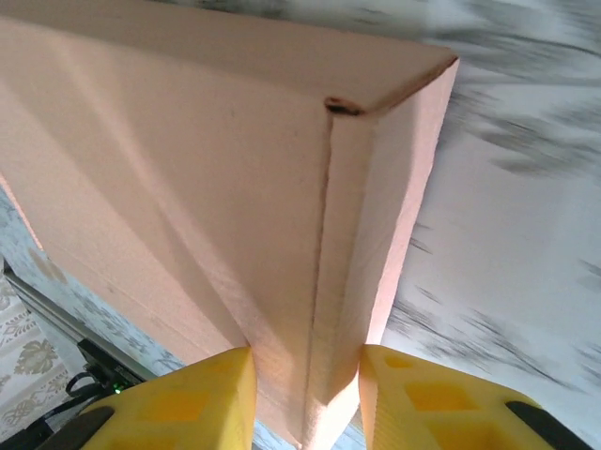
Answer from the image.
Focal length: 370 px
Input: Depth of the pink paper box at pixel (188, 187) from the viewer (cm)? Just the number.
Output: 7
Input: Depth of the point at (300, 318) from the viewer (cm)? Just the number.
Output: 7
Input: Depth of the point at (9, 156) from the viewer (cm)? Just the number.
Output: 13
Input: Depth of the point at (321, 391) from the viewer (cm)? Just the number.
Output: 9
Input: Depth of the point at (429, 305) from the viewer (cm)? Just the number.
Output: 11
